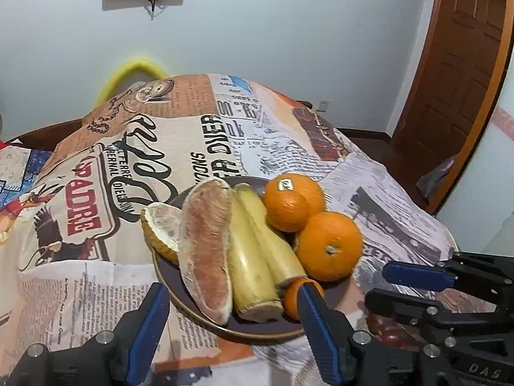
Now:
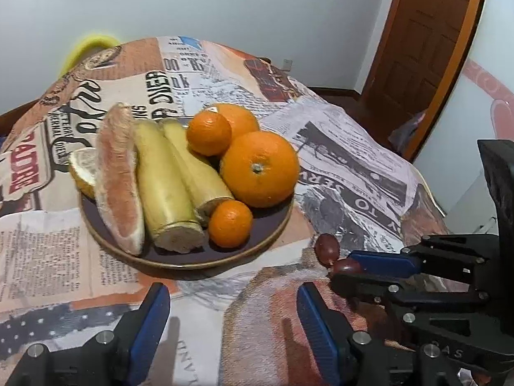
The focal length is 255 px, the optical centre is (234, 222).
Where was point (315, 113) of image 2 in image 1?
[364, 176]
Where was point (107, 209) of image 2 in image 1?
[193, 280]
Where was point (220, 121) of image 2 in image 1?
[302, 203]
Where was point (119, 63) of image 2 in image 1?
[173, 100]
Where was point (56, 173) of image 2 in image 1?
[121, 221]
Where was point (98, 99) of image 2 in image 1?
[154, 138]
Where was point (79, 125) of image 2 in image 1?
[136, 166]
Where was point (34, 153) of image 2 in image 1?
[91, 191]
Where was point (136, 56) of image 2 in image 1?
[190, 95]
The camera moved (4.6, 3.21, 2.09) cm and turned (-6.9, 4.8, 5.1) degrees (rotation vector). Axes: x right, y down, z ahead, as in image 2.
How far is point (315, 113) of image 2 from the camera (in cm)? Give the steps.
Match in image 1: (364, 176)
Lens distortion: too large to triangulate
Depth ≈ 36.3 cm
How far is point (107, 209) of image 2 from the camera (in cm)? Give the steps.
Match in image 1: (193, 280)
Lens distortion: too large to triangulate
Depth ≈ 16.0 cm
